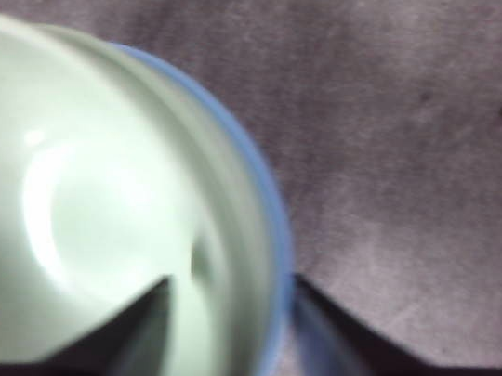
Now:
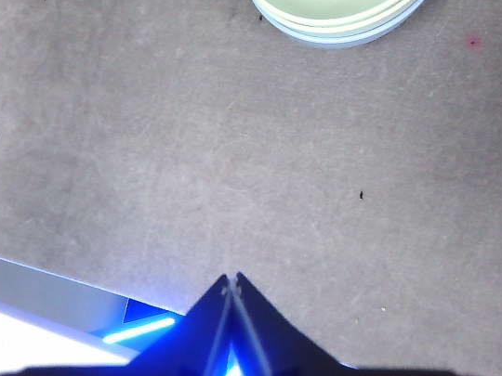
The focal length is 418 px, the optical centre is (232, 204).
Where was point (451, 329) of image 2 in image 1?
out of view
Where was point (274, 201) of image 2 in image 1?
out of view
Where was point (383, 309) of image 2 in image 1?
out of view
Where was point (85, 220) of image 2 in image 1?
out of view
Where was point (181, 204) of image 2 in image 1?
out of view
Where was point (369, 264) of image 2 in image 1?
out of view
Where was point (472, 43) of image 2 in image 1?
out of view
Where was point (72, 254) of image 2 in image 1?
out of view
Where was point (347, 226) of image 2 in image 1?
out of view
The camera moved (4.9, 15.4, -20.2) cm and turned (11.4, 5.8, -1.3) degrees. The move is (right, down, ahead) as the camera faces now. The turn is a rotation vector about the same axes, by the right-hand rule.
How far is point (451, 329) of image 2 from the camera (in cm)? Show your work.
In image 1: out of view, so can't triangulate
Depth ≈ 30.4 cm
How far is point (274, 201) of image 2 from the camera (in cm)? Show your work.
In image 1: out of view, so can't triangulate
Depth ≈ 34.1 cm
